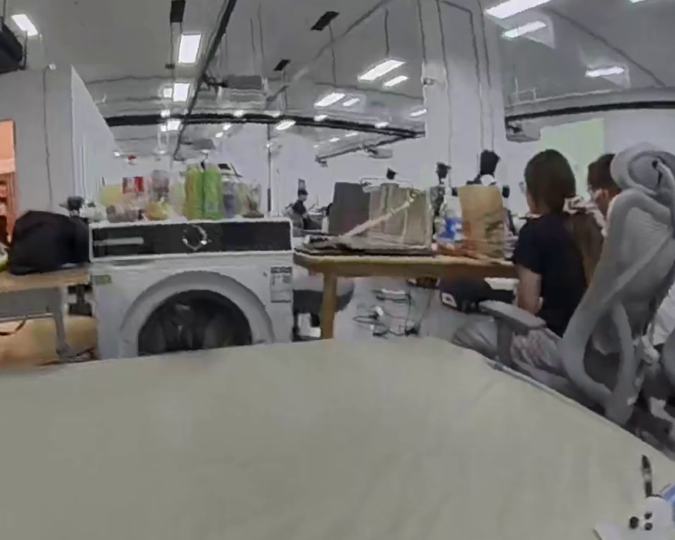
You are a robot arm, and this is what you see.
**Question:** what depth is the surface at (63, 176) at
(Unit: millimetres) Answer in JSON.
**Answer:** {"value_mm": 5057}

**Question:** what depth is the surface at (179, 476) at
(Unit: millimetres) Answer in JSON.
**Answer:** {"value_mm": 427}

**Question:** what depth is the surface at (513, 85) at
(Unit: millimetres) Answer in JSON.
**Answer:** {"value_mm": 7692}

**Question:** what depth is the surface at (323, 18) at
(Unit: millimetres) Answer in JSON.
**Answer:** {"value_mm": 7909}

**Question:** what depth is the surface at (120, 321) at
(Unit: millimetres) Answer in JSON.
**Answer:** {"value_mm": 1103}

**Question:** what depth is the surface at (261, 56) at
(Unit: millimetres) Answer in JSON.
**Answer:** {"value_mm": 8105}

